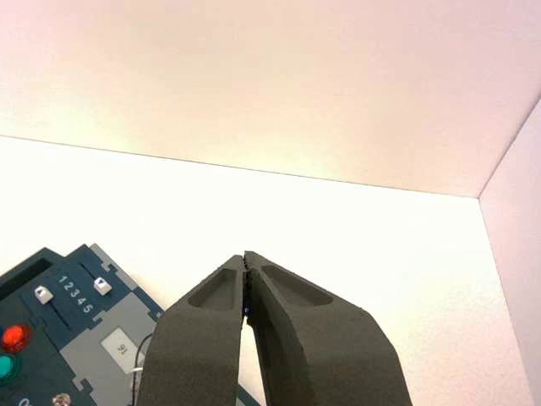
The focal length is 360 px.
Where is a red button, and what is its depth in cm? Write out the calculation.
Location: (18, 334)
Edges: (2, 339), (30, 339)
Span in pixels = 30 − 2 = 28 px
Actual span ≈ 3.0 cm
Depth = focal length × actual span ÷ span in pixels = 360 × 3.0 ÷ 28 = 38.6 cm
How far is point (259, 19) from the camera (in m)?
0.504
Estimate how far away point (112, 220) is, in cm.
63.6
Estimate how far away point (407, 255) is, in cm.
54.3
